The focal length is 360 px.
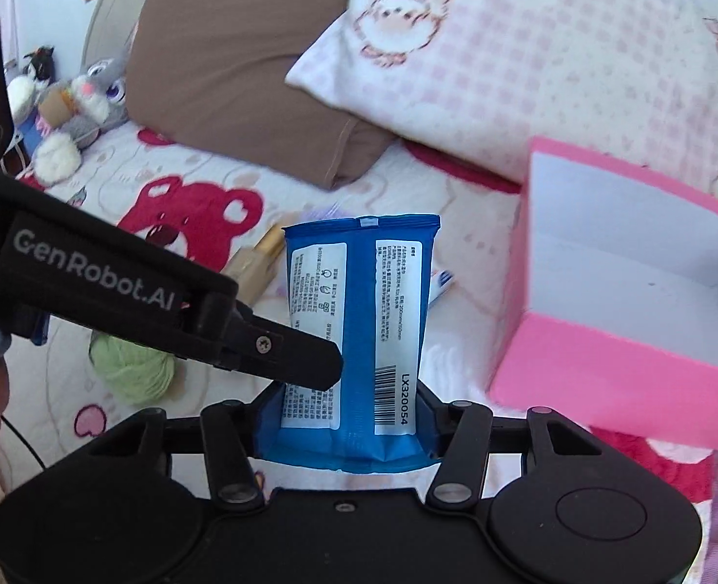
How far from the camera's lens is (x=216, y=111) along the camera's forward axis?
48.5 centimetres

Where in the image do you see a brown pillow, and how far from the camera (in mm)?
[231,66], 457 mm

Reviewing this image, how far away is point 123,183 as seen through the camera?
51.6cm

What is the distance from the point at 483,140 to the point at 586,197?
13.2 cm

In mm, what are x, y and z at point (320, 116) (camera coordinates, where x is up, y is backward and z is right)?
(219, -415, -45)

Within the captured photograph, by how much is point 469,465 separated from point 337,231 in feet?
0.380

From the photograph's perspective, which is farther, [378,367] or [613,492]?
[378,367]

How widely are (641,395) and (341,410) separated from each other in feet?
0.623

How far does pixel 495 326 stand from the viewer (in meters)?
0.293

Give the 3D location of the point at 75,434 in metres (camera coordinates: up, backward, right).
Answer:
(-0.129, -0.240, -0.260)

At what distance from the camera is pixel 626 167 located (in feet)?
0.823

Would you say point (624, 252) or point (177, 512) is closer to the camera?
point (177, 512)

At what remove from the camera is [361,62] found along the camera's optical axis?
35.1 centimetres

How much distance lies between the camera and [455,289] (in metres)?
0.320

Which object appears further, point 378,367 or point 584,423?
point 584,423

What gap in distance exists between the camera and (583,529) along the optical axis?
1.63 inches

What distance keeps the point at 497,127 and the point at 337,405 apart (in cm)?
35.5

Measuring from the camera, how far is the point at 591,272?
31.4 cm
